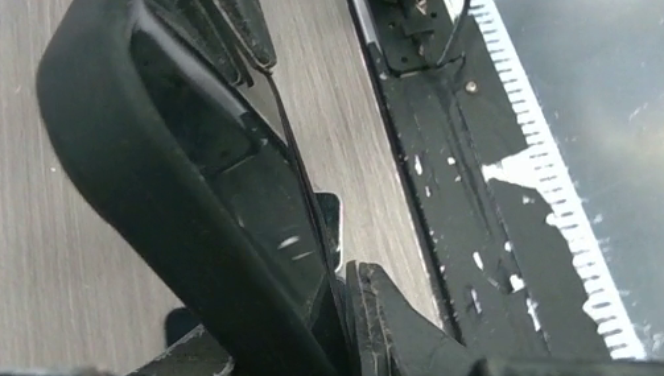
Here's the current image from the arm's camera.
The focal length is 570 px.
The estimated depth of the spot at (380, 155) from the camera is 49 cm.
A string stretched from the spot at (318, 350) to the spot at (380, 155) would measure 41 cm.
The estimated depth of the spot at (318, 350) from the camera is 9 cm.
